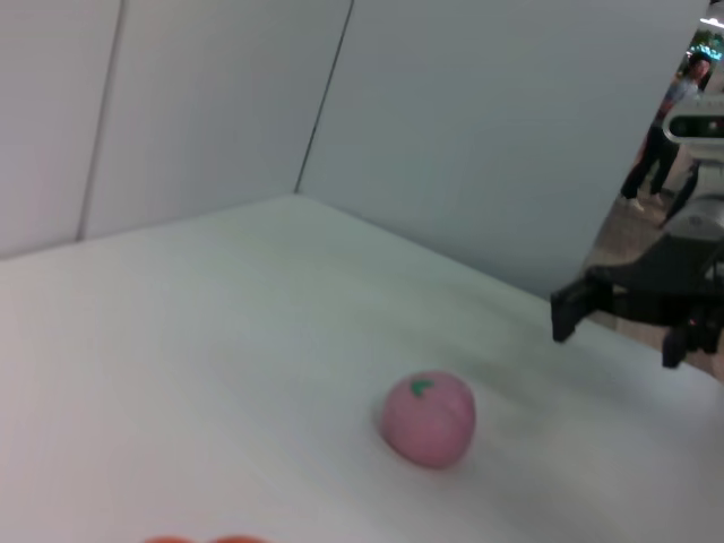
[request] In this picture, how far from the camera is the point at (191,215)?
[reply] About 73.0 centimetres.
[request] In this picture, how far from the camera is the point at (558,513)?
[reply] About 45.0 centimetres.
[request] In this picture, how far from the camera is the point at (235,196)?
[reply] About 80.2 centimetres.
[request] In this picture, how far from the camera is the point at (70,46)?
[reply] About 49.3 centimetres.
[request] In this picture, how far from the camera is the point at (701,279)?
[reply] About 44.5 centimetres.
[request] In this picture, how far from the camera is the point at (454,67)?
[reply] About 85.8 centimetres.
